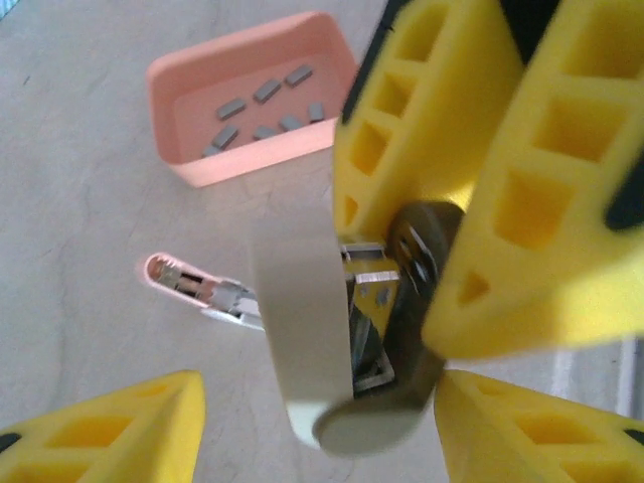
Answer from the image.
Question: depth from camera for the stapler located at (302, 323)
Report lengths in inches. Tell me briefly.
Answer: About 2.7 inches.

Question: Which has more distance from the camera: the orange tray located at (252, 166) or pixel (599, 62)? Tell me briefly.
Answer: I'd go with the orange tray located at (252, 166).

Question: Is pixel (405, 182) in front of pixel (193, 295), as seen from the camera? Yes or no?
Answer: Yes

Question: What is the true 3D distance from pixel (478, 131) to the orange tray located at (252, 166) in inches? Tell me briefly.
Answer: ~11.0 inches

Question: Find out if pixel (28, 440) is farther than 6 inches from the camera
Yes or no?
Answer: No

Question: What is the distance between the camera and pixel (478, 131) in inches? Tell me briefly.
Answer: Depth: 3.2 inches.

